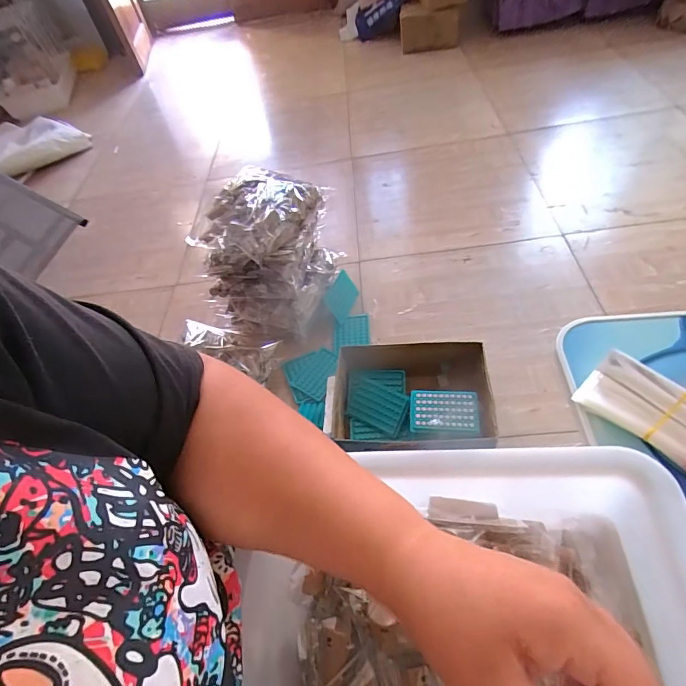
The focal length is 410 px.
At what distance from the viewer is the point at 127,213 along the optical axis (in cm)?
156.1

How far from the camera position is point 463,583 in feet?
0.619

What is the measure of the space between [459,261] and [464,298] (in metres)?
0.163

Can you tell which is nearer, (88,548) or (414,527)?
(88,548)

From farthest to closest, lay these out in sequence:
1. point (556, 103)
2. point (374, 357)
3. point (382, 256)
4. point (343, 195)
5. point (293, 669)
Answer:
1. point (556, 103)
2. point (343, 195)
3. point (382, 256)
4. point (374, 357)
5. point (293, 669)

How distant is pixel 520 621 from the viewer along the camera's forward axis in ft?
0.570

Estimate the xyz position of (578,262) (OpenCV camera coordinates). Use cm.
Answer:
(68.7, -23.4, 119.3)

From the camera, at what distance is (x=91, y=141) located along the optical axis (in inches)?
73.17

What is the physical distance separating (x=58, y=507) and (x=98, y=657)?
0.063 m

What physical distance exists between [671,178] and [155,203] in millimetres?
1842

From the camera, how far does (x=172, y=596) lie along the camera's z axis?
0.195 m

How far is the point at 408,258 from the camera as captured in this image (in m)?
1.272

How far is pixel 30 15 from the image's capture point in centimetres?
194.2

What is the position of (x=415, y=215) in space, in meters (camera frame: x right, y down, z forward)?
(0.244, -0.430, 1.376)

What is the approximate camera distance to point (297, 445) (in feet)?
0.870

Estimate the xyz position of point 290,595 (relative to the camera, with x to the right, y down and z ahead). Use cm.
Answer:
(-4.1, 20.0, 32.3)

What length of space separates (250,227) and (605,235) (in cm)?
105.4

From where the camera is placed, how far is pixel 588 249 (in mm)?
1215

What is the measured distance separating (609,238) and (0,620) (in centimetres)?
146.8

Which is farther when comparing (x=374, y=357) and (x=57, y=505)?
(x=374, y=357)

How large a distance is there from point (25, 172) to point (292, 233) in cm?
170.7

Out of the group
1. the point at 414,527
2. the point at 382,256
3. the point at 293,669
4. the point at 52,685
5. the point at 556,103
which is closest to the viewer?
the point at 52,685
